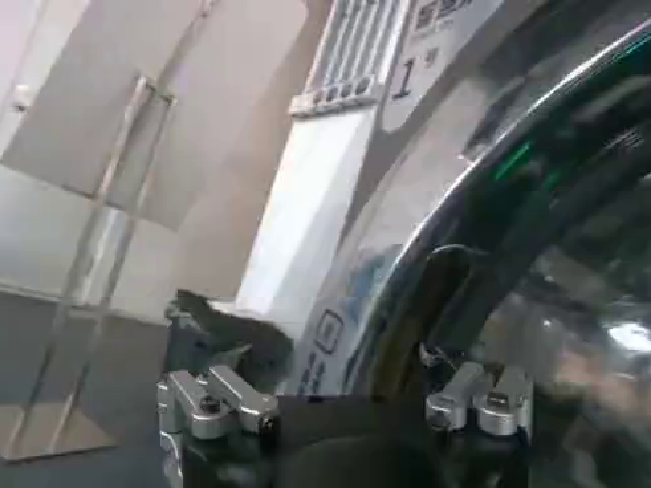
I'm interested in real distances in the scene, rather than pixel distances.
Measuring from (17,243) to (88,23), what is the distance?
2066 millimetres

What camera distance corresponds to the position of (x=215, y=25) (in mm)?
1308

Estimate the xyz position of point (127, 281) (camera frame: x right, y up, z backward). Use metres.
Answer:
(-1.329, -0.254, -2.875)

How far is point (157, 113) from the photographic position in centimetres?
128.5

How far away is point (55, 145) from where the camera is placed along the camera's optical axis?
1119mm

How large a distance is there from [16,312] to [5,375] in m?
0.971

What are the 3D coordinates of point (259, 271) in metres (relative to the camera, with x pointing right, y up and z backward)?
(-0.315, -0.129, -2.054)

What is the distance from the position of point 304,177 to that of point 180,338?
863 mm

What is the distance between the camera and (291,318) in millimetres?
1773

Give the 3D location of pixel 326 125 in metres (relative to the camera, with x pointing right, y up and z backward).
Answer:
(0.006, 0.510, -1.874)

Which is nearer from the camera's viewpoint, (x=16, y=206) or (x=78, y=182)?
(x=78, y=182)

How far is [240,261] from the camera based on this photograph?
327.2cm

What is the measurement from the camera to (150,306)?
2968 millimetres

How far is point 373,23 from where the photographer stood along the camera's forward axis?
1.763m

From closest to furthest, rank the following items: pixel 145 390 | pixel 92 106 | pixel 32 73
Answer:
pixel 92 106 < pixel 145 390 < pixel 32 73

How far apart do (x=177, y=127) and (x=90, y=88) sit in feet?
0.918

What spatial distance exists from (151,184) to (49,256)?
1790 millimetres

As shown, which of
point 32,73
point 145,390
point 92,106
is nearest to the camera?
point 92,106

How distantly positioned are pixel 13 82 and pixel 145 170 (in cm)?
184.4

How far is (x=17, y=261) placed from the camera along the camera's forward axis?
259.5 cm

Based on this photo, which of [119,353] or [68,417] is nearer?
[68,417]

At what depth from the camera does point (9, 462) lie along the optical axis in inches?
38.37
